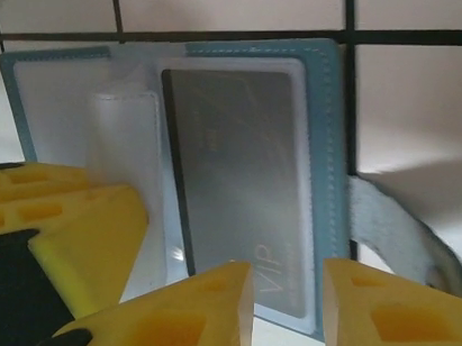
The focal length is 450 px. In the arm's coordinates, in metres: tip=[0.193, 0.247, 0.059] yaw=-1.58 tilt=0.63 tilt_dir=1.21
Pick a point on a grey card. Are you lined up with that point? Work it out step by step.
Grey card: at (237, 171)
Where the gripper would land if lowered vertically: (378, 199)
Error right in the picture ≈ -0.050 m
Error up in the picture ≈ 0.001 m
Picture right, in the arm's axes = (cos(yaw), sin(yaw)) = (cos(-1.58), sin(-1.58)) = (-0.009, -1.000)
Picture up, in the arm's axes = (-sin(yaw), cos(yaw)) = (1.000, -0.009)
Move = error right × picture right + error up × picture up = -0.050 × (-0.009, -1.000) + 0.001 × (1.000, -0.009) = (0.001, 0.050) m
Goal = tip + move = (0.193, 0.247) + (0.001, 0.050) = (0.194, 0.297) m
Length of the move = √(0.001² + 0.050²) = 0.050 m
Lined up (within 0.02 m)? 0.050 ≥ 0.02, so no
